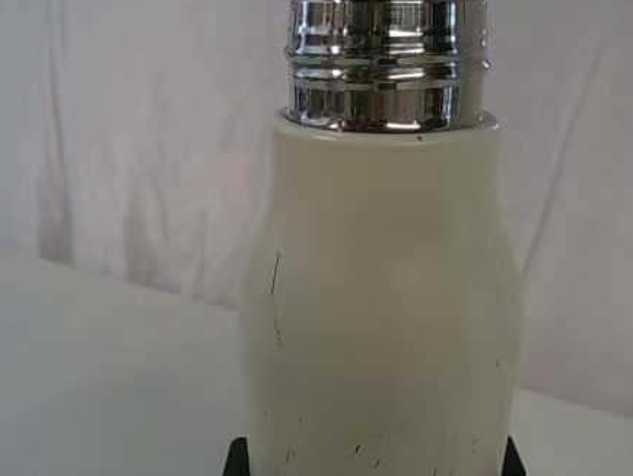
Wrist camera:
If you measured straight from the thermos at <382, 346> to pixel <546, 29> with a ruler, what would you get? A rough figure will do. 40cm
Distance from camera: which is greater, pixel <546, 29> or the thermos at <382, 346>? pixel <546, 29>
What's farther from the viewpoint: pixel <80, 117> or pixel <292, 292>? pixel <80, 117>
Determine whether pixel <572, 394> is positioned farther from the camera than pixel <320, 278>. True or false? true
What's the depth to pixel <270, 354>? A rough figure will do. 13cm
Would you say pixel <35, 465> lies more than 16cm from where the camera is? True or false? true
